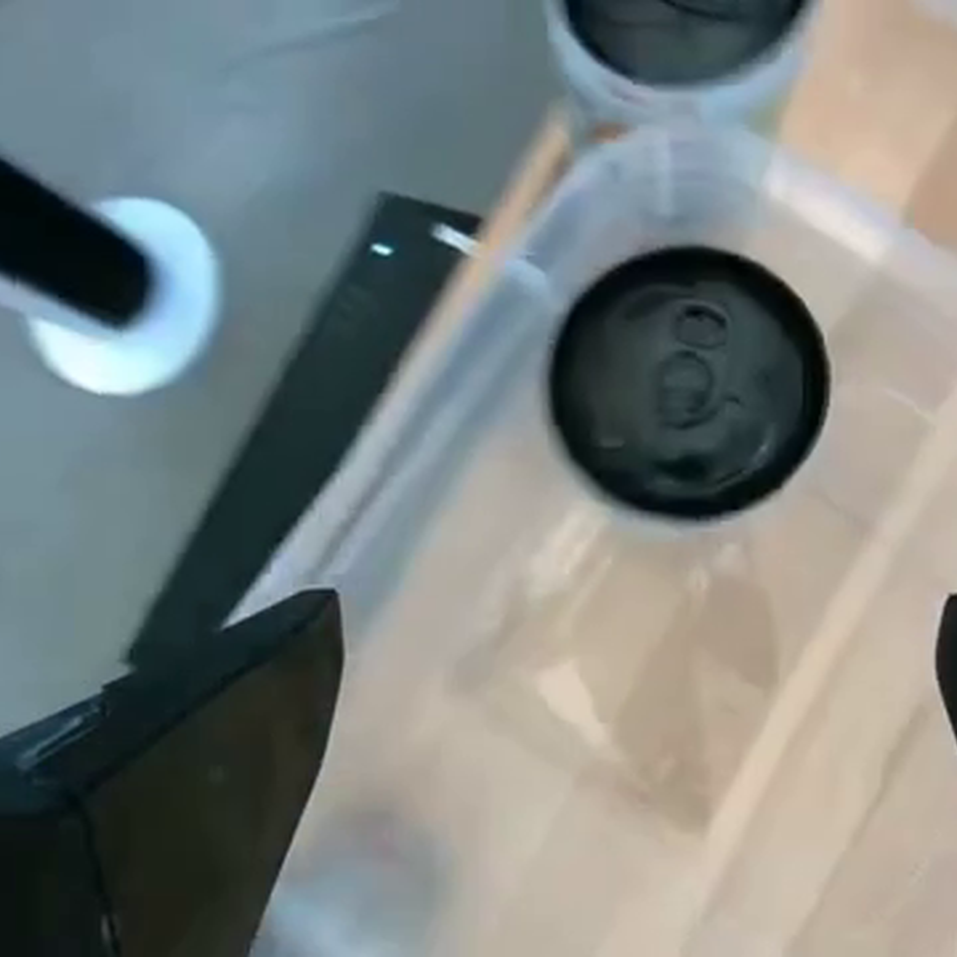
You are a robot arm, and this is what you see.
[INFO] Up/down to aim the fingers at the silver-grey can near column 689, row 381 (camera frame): Up
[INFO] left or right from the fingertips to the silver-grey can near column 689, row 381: Right
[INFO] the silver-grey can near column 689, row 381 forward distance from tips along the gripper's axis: 3.0 inches
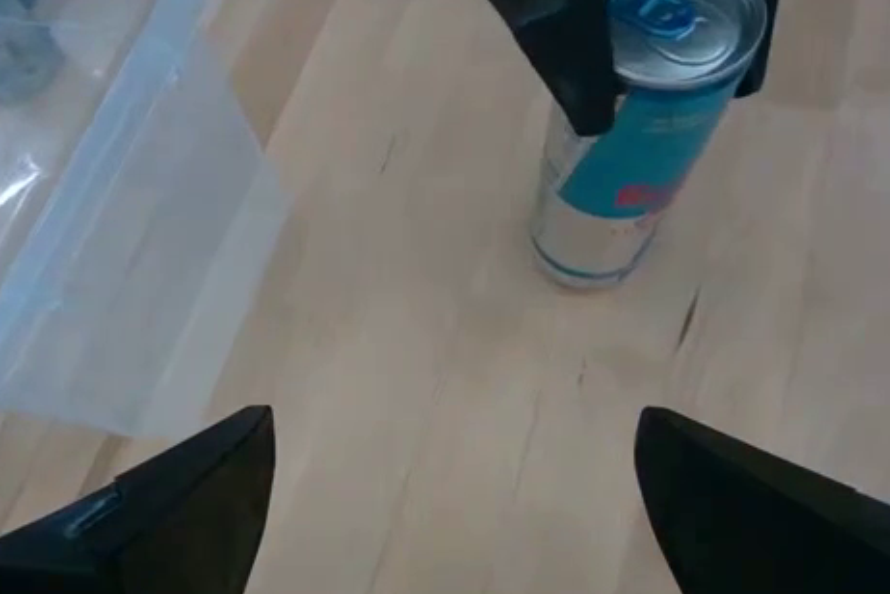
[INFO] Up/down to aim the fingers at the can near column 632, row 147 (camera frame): Up
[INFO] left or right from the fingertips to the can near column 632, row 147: Right
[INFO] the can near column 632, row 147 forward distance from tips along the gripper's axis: 3.8 inches
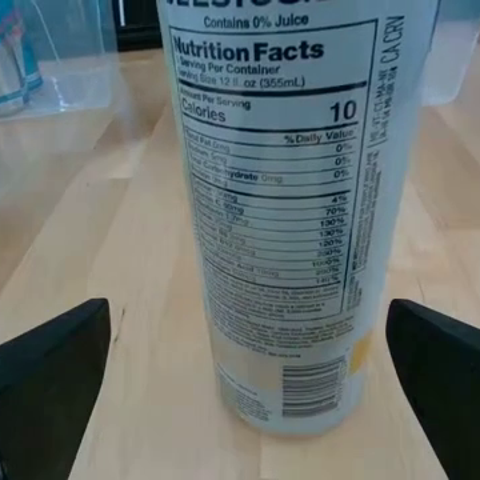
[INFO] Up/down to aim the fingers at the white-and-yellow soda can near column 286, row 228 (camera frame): Up
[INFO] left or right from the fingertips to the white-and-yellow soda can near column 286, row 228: Right
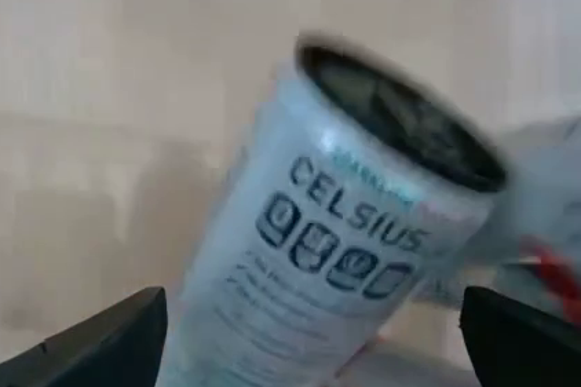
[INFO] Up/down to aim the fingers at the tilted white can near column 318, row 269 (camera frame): Up
